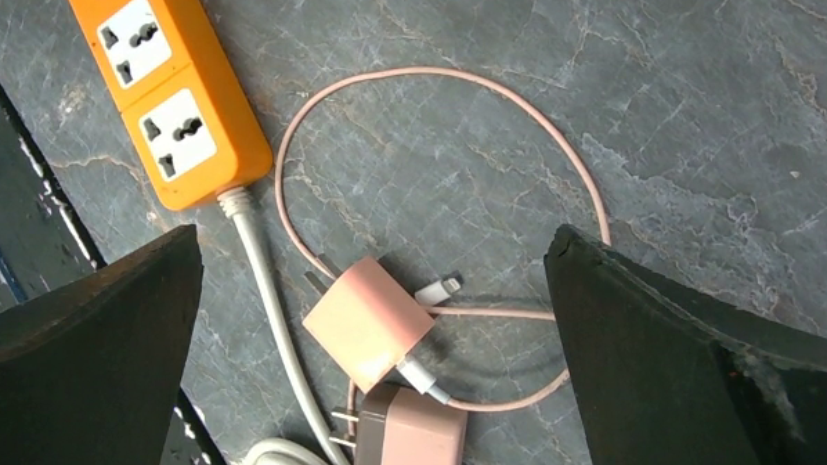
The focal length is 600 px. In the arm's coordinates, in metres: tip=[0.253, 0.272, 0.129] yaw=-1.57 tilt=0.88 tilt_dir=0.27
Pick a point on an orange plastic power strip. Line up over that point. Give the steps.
Orange plastic power strip: at (169, 76)
Spot straight below the gripper: (462, 193)
Gap right in the picture ≈ -0.130 m
Gap up in the picture ≈ 0.053 m
Picture right, in the arm's axes = (cos(yaw), sin(yaw)) = (cos(-1.57), sin(-1.57)) = (0.001, -1.000)
Picture up, in the arm's axes = (-sin(yaw), cos(yaw)) = (1.000, 0.001)
Move = gap right × picture right + gap up × picture up = -0.130 × (0.001, -1.000) + 0.053 × (1.000, 0.001) = (0.053, 0.130) m
Goal = tip + move = (0.253, 0.272) + (0.053, 0.130) = (0.306, 0.402) m
Length of the move = √(0.053² + 0.130²) = 0.140 m
Lined up before moving (within 0.02 m)? 0.140 ≥ 0.02, so no
